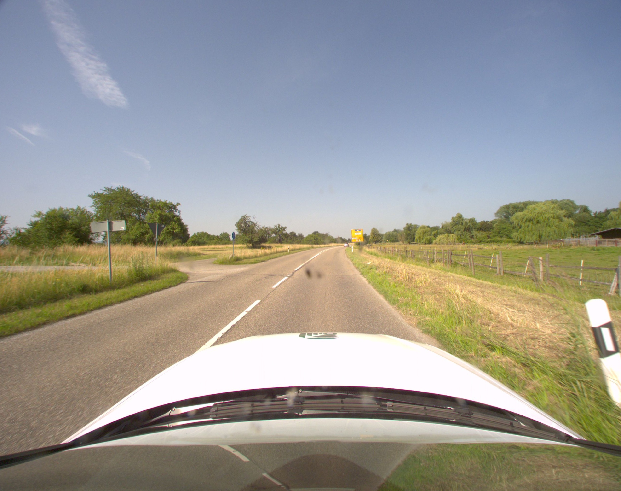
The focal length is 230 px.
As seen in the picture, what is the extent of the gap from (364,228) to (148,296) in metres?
59.4

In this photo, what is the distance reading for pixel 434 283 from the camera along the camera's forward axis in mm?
8864

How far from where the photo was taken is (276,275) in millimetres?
11441

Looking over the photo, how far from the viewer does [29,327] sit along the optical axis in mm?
4280

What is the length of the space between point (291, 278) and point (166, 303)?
16.3 ft

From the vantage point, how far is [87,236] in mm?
27266

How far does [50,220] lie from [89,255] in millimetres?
12009

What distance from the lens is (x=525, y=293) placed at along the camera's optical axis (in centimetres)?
768

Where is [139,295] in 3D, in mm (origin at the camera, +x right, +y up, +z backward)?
(-5237, -1510, -6938)

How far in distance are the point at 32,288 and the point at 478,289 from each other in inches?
491

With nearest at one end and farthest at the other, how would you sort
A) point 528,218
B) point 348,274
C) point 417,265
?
point 348,274
point 417,265
point 528,218

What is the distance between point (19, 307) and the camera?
5.31 m

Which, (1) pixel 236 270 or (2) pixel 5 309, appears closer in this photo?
(2) pixel 5 309

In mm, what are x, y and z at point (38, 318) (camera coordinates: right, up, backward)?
(-5441, -1442, -4581)

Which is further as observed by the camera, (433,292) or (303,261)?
(303,261)

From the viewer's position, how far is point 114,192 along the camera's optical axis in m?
50.8

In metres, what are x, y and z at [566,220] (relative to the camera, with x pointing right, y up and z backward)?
(77.89, 7.35, -72.03)

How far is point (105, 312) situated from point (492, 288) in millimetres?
11691

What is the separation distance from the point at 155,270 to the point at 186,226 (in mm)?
29253

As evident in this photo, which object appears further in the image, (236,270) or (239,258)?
(239,258)

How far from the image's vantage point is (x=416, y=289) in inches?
287

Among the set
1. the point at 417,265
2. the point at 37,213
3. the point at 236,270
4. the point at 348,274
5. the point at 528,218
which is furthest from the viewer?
the point at 528,218

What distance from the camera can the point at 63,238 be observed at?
81.9ft
